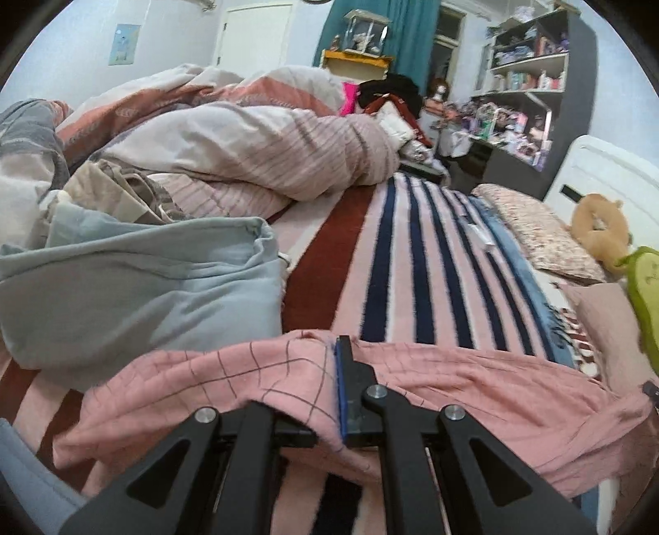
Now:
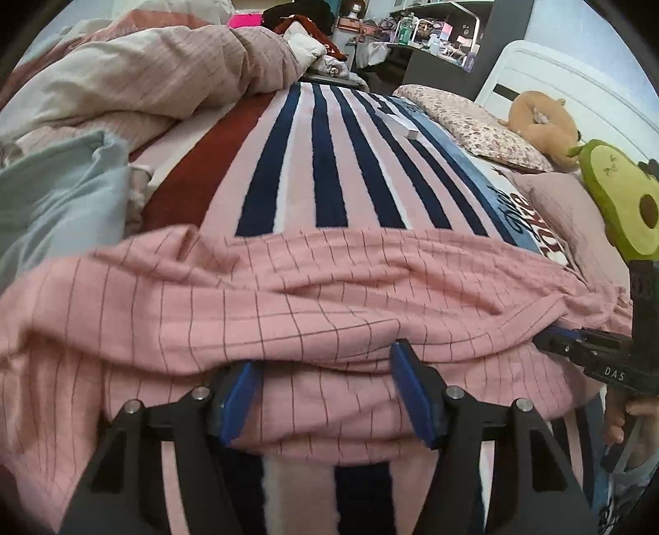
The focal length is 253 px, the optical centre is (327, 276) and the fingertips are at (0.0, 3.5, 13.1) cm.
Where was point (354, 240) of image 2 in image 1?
[440, 356]
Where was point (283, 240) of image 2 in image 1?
[394, 349]
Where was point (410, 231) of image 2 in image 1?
[477, 350]
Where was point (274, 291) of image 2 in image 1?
[397, 387]
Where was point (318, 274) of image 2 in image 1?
[417, 378]
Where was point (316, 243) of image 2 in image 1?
[415, 355]
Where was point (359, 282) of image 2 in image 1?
[440, 387]
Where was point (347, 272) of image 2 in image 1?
[434, 379]
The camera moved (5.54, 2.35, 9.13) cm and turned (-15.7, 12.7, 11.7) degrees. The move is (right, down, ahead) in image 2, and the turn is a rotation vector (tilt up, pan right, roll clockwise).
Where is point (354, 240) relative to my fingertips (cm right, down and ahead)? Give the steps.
Same point in image 1: (440, 356)
Lens distortion: too large to triangulate
Depth by eye ≈ 20.9 cm
Right of the camera = (x − centre x) × depth / focal length = (354 − 327) × 20.9 / 253 = 2.2 cm
Down from the camera = (y − centre y) × depth / focal length = (240 − 276) × 20.9 / 253 = -3.0 cm
From the fingertips = (right, down, depth) − fingertips = (2.2, -3.0, 20.9) − (0.0, 3.5, 13.1) = (2.2, -6.5, 7.8) cm
Between the fingers? no
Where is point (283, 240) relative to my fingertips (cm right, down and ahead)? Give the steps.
Same point in image 1: (394, 349)
Lens distortion: too large to triangulate
Depth by eye ≈ 19.3 cm
Right of the camera = (x − centre x) × depth / focal length = (283 − 327) × 19.3 / 253 = -3.4 cm
Down from the camera = (y − centre y) × depth / focal length = (240 − 276) × 19.3 / 253 = -2.7 cm
From the fingertips = (right, down, depth) − fingertips = (-3.4, -2.7, 19.3) − (0.0, 3.5, 13.1) = (-3.4, -6.2, 6.2) cm
Between the fingers? no
